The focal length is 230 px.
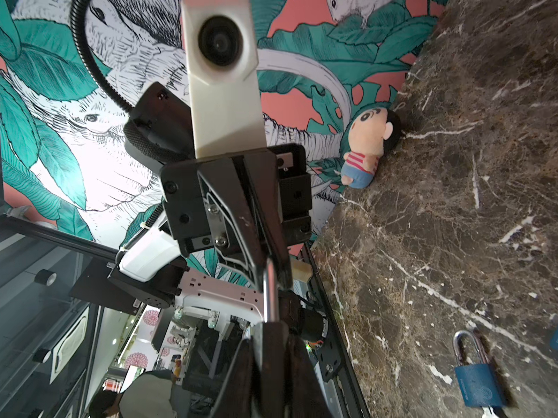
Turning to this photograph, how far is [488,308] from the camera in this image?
279mm

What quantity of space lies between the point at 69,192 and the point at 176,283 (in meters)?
0.529

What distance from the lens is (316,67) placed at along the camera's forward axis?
630 millimetres

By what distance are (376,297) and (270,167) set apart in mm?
398

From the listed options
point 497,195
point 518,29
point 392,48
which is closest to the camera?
point 497,195

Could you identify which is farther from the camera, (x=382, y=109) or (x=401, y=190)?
(x=382, y=109)

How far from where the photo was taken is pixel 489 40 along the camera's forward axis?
16.37 inches

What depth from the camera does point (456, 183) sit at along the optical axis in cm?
37.6

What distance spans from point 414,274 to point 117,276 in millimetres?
489

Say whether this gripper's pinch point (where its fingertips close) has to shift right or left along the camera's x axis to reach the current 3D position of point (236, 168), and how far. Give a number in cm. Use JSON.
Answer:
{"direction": "left", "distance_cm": 2.0}

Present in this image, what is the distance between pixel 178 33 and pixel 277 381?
2.328ft

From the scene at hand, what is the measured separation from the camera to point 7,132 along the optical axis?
604 millimetres

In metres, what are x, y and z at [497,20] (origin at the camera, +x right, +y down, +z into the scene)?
(0.359, -0.292, 0.416)

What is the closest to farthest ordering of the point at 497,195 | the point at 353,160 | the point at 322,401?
1. the point at 322,401
2. the point at 497,195
3. the point at 353,160

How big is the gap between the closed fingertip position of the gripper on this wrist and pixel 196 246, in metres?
0.101

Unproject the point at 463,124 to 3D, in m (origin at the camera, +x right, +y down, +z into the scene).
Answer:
(0.301, -0.130, 0.404)

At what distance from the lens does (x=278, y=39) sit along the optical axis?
1.965ft

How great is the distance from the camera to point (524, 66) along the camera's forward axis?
1.137ft

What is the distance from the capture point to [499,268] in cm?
28.4

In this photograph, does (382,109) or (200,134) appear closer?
(200,134)

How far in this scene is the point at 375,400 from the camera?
1.192 feet

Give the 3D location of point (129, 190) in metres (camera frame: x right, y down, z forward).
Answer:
(-0.457, -0.052, 0.696)

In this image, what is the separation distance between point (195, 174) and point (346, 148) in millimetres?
645

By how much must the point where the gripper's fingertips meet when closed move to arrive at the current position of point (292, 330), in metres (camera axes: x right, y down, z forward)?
(0.032, 0.184, 0.392)

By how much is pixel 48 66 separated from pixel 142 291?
0.590 m

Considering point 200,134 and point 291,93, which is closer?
point 200,134

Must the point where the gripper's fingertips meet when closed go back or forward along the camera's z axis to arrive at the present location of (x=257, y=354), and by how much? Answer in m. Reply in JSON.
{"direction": "back", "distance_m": 0.017}
